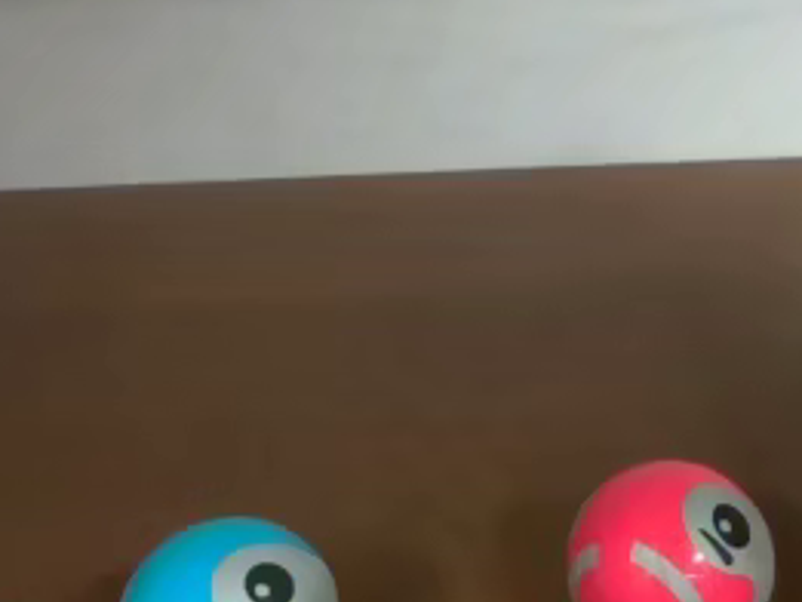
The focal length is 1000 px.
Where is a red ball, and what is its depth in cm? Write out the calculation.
Pixel: (671, 557)
Endpoints: (570, 565), (772, 565)
Size in the image = 772 - 570 = 202 px
True size ~ 5.6 cm
Depth = focal length * true size / size in the image = 1000 * 5.6 / 202 = 27.7 cm
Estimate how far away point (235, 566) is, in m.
0.258
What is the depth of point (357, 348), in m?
0.457
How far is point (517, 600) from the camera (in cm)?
32.5
